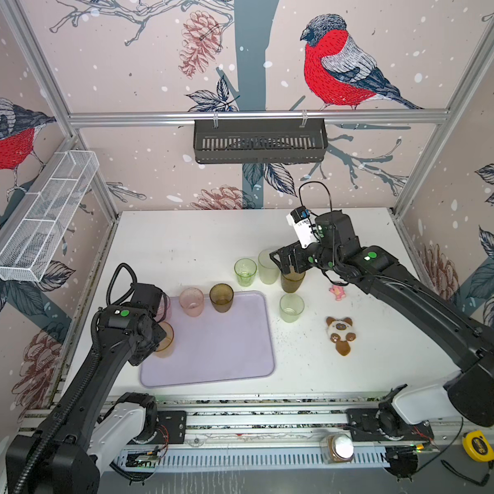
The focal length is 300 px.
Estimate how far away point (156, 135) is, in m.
1.017
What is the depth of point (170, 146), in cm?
103.9
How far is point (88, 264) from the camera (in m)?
1.124
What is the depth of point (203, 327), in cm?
91.7
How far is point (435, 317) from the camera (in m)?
0.466
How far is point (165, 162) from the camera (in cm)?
108.9
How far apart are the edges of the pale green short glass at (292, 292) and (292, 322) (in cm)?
9.4
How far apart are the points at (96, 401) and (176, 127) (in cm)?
81.3
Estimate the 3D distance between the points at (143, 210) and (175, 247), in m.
0.251
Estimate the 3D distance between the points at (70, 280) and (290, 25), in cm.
100.5
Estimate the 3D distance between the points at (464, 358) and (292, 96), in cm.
80.7
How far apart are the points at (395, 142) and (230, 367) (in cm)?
92.1
